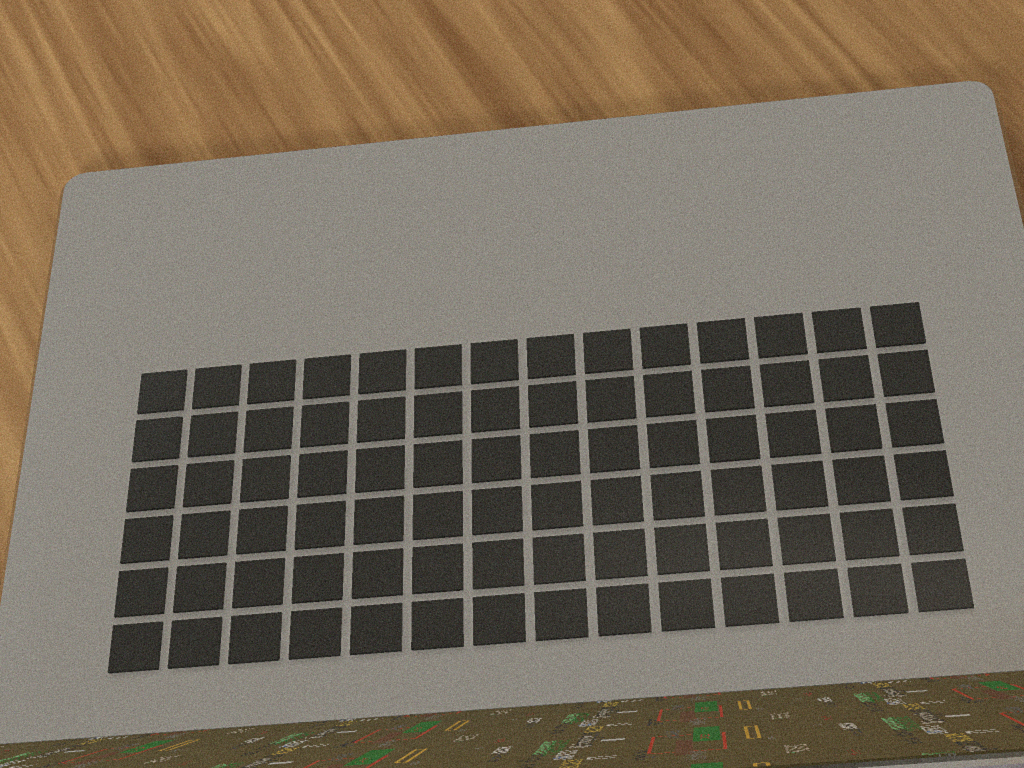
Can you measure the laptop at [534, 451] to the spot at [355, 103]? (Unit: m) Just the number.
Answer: 0.18
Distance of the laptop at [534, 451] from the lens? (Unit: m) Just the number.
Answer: 0.57
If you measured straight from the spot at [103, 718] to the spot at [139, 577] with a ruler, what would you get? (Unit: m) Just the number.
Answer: 0.05
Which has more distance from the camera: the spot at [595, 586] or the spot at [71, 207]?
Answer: spot at [71, 207]
